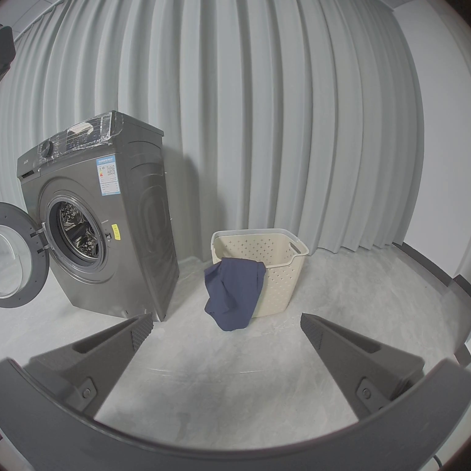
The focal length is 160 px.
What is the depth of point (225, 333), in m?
0.628
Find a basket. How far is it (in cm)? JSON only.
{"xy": [276, 247], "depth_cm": 80.1}
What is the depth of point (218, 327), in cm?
65.3
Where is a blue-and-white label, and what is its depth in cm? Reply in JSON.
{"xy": [106, 164], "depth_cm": 35.9}
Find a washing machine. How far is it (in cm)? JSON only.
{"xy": [96, 223], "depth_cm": 44.7}
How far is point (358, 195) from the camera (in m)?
0.970
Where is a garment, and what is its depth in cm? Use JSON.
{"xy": [233, 282], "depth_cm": 52.8}
